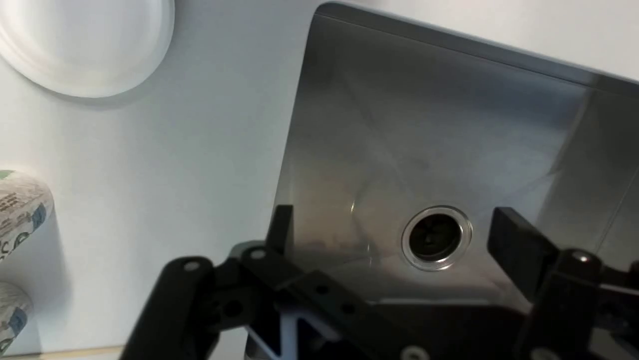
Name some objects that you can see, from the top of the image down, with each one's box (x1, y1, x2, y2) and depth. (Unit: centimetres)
white plate: [0, 0, 174, 98]; 30.7 cm
stainless steel sink: [276, 4, 639, 308]; 35.7 cm

